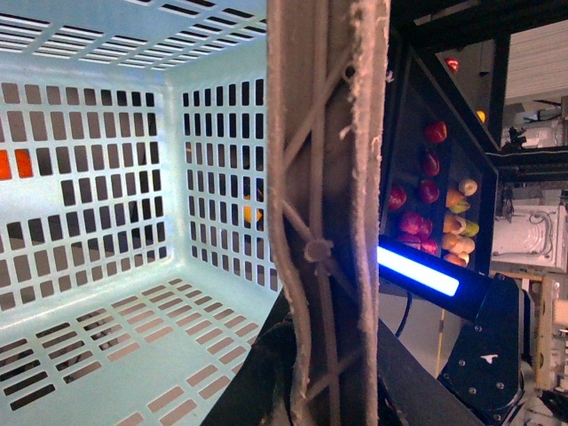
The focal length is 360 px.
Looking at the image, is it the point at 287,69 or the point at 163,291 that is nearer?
the point at 287,69

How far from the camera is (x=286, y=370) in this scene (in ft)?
0.23

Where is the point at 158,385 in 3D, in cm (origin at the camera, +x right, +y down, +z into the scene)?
(-8.8, 11.8, 24.8)

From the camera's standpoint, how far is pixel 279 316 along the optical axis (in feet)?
0.28

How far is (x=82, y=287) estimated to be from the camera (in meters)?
0.31

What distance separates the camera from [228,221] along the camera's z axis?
0.34m

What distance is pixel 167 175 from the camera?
34.8cm

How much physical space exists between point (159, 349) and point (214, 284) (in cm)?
9.0

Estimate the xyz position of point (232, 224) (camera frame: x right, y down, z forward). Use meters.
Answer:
(-0.048, 0.007, 0.336)

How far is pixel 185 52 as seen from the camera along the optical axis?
0.26m

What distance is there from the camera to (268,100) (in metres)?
0.07

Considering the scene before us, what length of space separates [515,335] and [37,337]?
0.37 m

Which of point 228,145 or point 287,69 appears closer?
point 287,69

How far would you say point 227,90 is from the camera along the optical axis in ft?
0.97

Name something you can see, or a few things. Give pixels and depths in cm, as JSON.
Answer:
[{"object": "basket handle", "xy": [324, 177], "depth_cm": 7.4}, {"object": "blue light strip", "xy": [417, 271], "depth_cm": 34.8}]

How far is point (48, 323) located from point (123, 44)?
8.97 inches

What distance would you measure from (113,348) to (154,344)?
0.03 m
